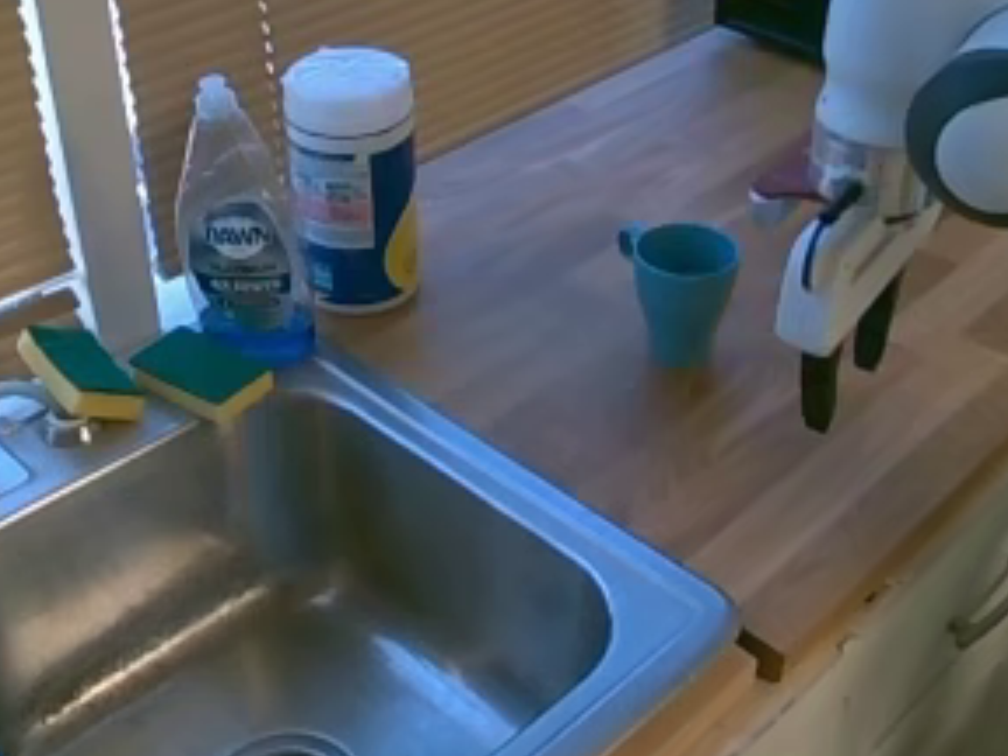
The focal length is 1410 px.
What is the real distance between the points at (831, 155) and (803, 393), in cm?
17.7
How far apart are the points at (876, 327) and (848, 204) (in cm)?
17.8
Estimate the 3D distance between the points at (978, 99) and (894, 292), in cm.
29.2
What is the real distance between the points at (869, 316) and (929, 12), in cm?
27.7
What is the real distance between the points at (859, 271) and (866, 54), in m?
0.142
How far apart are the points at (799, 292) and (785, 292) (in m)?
0.009
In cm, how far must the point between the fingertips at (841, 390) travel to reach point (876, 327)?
5.2
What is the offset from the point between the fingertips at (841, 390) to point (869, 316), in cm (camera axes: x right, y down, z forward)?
2.2, -5.2, 0.8
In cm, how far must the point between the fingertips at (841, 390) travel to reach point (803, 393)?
5.8
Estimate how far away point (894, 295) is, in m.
0.996
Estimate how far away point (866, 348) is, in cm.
102.3
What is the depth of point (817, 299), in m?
0.860
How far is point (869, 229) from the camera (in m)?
0.876
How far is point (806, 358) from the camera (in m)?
0.936
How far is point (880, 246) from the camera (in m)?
0.913
